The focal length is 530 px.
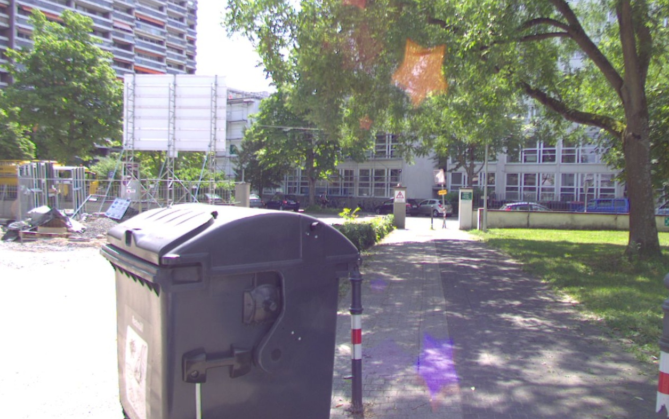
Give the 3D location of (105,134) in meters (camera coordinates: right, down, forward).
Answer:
(-12.60, -4.03, 30.10)

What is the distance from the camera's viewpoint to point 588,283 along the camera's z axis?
795 centimetres

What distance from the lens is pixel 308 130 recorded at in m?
42.1

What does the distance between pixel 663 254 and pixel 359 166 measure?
44700mm

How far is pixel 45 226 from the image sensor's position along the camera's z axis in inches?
693

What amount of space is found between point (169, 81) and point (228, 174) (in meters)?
37.3

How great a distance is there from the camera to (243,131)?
163 ft

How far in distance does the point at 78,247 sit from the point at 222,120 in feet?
35.5

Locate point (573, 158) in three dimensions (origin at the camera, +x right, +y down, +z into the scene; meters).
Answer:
(24.99, -5.15, 54.07)

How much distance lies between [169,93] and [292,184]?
35.3 meters

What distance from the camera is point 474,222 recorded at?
78.2 ft

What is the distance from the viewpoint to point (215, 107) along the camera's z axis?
25168 millimetres

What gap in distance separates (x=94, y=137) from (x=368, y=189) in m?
28.7

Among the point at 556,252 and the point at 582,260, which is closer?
the point at 582,260

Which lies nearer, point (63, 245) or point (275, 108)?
point (63, 245)

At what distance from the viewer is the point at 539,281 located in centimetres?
825

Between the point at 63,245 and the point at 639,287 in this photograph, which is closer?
the point at 639,287

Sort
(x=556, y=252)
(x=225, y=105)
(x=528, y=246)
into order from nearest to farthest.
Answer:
1. (x=556, y=252)
2. (x=528, y=246)
3. (x=225, y=105)

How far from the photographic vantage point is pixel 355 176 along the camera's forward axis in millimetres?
54407

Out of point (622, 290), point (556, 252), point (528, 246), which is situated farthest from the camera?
point (528, 246)

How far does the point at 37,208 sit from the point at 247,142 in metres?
34.1

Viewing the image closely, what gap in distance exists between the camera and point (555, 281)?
820cm

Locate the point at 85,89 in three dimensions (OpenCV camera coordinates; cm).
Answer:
(-1337, -627, 2934)
